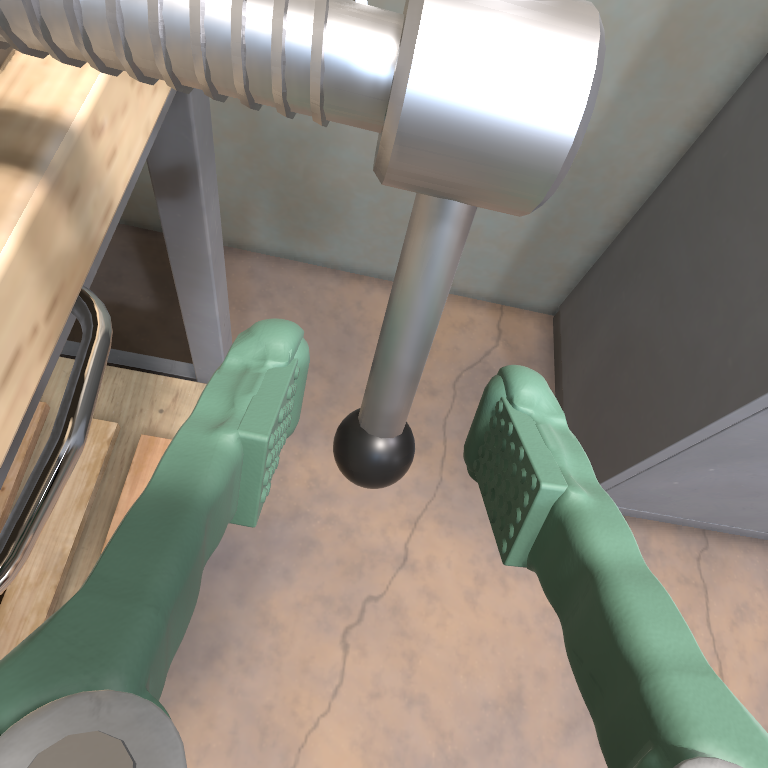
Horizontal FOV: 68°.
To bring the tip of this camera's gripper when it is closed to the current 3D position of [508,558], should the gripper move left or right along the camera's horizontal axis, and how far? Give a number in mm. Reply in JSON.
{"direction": "right", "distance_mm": 23}

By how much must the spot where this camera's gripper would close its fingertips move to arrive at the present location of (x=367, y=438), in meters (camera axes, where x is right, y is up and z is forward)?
(-0.006, -0.009, 0.002)

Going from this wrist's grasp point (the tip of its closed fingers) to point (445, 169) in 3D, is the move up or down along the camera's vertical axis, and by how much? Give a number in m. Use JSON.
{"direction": "up", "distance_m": 0.038}

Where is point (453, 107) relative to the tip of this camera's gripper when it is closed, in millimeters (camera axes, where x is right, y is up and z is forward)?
(9, 44, -53)

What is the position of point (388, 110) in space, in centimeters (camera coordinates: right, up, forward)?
(0.1, 4.1, 8.5)

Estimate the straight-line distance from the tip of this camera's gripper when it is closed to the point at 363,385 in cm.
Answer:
99.6

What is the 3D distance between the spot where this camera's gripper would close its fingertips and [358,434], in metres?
0.01

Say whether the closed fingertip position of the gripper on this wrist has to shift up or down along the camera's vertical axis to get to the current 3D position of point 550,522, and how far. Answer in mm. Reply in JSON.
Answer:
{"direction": "down", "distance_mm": 22}

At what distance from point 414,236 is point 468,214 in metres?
0.01

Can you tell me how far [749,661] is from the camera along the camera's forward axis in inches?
40.60

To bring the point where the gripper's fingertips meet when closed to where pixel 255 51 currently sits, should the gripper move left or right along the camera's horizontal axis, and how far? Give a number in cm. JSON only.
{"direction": "left", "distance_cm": 2.1}

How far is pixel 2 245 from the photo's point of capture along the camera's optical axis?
11.6cm

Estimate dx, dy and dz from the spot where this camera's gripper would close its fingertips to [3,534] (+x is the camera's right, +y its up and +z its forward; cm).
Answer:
(-12.1, -4.4, 4.2)

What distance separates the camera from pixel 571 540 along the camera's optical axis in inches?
3.82

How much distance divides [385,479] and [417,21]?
0.317ft

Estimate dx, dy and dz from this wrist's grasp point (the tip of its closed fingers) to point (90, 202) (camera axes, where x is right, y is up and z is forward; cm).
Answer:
(-7.8, 5.1, 1.2)

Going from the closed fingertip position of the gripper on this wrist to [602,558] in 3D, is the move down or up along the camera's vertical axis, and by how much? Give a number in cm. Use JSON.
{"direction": "down", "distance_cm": 2.4}

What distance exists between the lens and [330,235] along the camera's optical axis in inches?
45.29

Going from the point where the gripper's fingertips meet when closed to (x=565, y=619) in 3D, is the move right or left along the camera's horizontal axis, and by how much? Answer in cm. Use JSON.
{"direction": "right", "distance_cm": 2.9}
